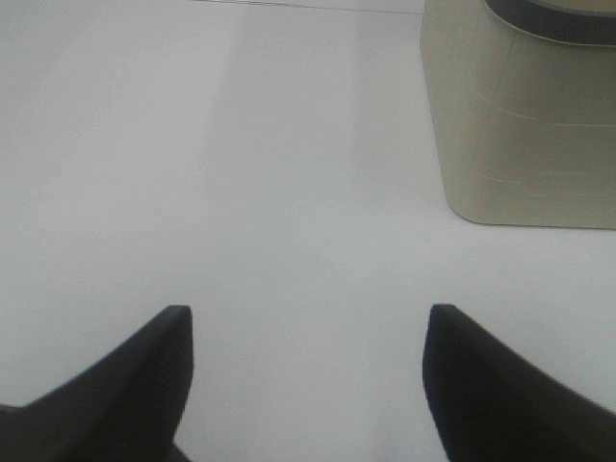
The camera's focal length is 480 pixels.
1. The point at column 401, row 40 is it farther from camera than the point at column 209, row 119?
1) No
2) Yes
2
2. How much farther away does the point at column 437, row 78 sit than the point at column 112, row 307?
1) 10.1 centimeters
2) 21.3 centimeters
1
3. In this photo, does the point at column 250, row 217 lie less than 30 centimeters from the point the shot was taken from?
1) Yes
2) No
2
